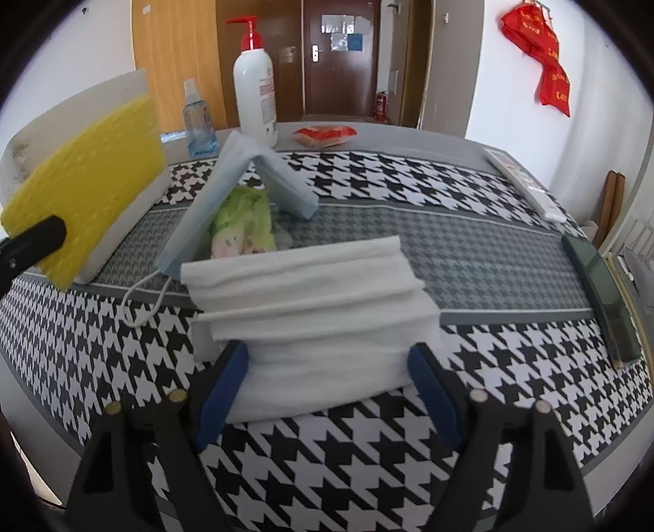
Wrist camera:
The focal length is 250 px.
<question>When you look at this picture and think about how far things are from the camera, which would you say is nearer, the blue face mask near [210, 194] or the surface at [431, 219]?
1. the surface at [431, 219]
2. the blue face mask near [210, 194]</question>
<answer>2.</answer>
<question>From the viewpoint of this shot, is the green packet near [240, 225] under 10cm away?
1. No
2. Yes</question>
<answer>1.</answer>
<question>So how far away from us is the small spray bottle near [196, 122] in this picture?
1. 14cm
2. 27cm</question>
<answer>2.</answer>
<question>Is it the case that the pump bottle near [255, 93] is closer to the camera than the red snack packet near [325, 135]?
1. Yes
2. No</question>
<answer>1.</answer>
